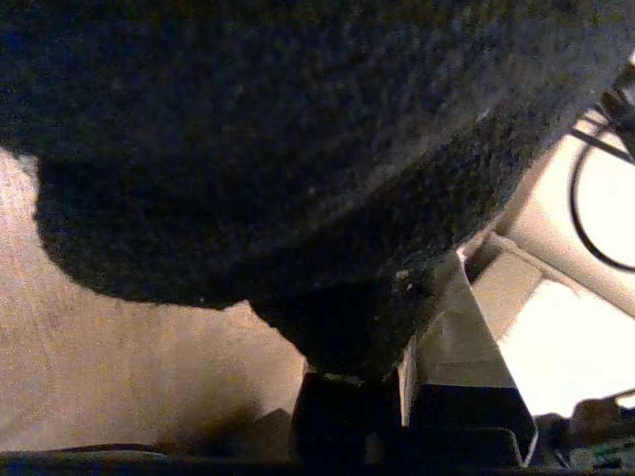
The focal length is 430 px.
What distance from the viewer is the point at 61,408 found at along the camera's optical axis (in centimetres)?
41.4

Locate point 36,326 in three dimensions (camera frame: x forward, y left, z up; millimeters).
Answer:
(348, 217, -69)

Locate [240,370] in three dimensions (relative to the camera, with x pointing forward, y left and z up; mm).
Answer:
(683, 119, -208)

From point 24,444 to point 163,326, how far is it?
0.495 ft

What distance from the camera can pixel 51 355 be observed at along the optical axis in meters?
0.37

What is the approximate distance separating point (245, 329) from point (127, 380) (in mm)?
187

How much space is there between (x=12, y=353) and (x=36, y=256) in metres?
0.08

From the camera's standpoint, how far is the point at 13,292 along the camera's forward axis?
31.9cm

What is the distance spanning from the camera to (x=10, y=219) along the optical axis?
292mm

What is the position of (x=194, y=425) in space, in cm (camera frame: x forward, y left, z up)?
(65.1, 18.2, -28.0)

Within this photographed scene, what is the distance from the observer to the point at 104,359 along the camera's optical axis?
42.7cm

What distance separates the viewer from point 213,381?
63.2 cm

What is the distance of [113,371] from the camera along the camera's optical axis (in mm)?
446

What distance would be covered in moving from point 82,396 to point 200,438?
0.31 meters

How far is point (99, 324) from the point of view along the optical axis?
400mm

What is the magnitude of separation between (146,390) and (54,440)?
9.9 cm

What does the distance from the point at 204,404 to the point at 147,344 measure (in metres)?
0.22

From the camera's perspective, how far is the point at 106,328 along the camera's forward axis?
0.41 metres
